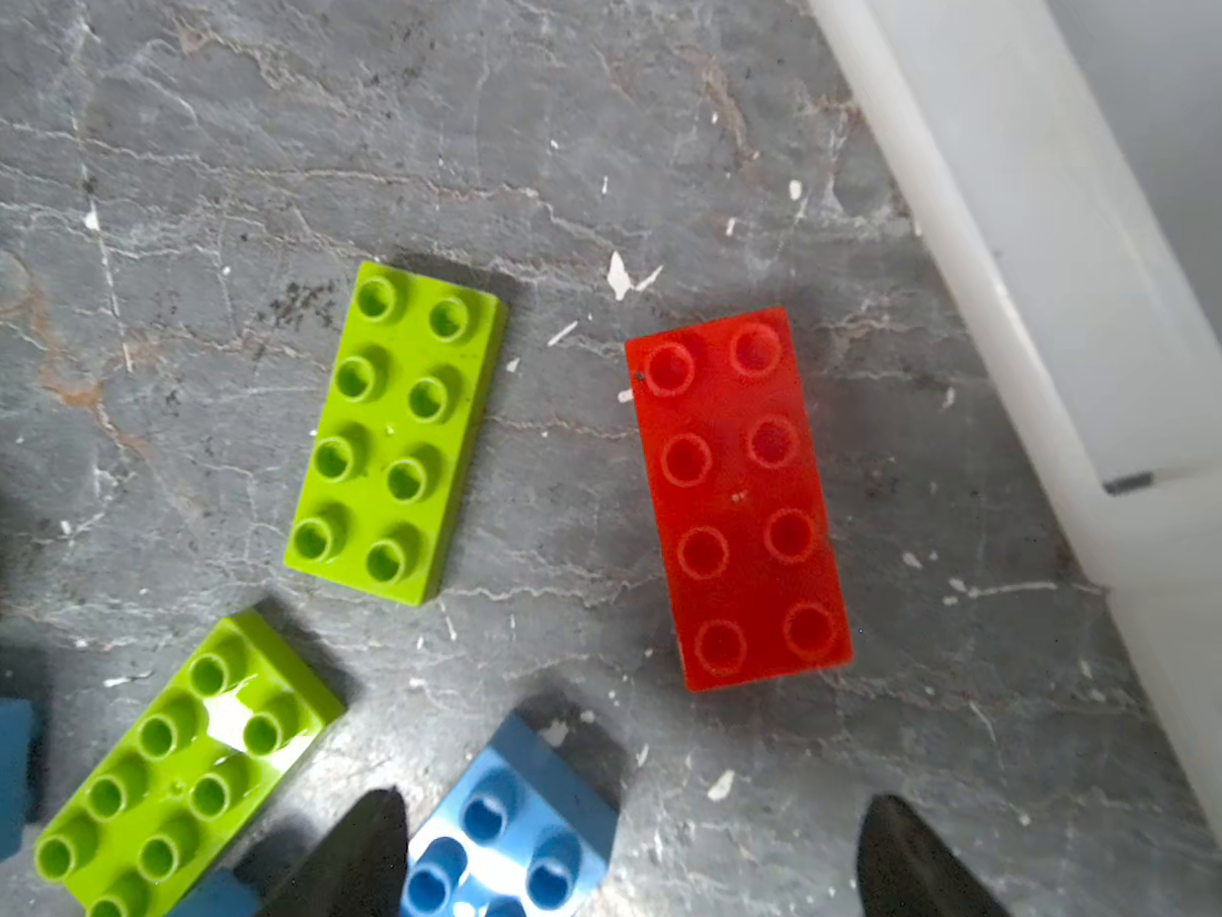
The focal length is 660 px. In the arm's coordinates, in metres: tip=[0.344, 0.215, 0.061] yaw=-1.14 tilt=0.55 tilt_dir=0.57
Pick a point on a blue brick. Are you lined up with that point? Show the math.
Blue brick: pixel (495, 876)
Where the gripper would land: (649, 712)
Error right in the image ≈ -0.027 m
Error up in the image ≈ -0.024 m
Image right, in the arm's axes = (cos(yaw), sin(yaw)) = (cos(-1.14), sin(-1.14)) = (0.418, -0.909)
Image up, in the arm's axes = (-sin(yaw), cos(yaw)) = (0.909, 0.418)
Move = error right × image right + error up × image up = -0.027 × (0.418, -0.909) + (-0.024) × (0.909, 0.418) = (-0.033, 0.015) m
Target = tip + move = (0.344, 0.215) + (-0.033, 0.015) = (0.311, 0.230) m
Distance to move = √((-0.033)² + 0.015²) = 0.036 m
Lined up (within 0.02 m)? 0.036 ≥ 0.02, so no
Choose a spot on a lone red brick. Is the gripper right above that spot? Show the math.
Lone red brick: pixel (737, 499)
Where the gripper would land: (649, 712)
Error right in the image ≈ 0.017 m
Error up in the image ≈ 0.043 m
Image right, in the arm's axes = (cos(yaw), sin(yaw)) = (cos(-1.14), sin(-1.14)) = (0.418, -0.909)
Image up, in the arm's axes = (-sin(yaw), cos(yaw)) = (0.909, 0.418)
Move = error right × image right + error up × image up = 0.017 × (0.418, -0.909) + 0.043 × (0.909, 0.418) = (0.046, 0.003) m
Target = tip + move = (0.344, 0.215) + (0.046, 0.003) = (0.390, 0.218) m
Distance to move = √(0.046² + 0.003²) = 0.046 m
Lined up (within 0.02 m)? 0.046 ≥ 0.02, so no
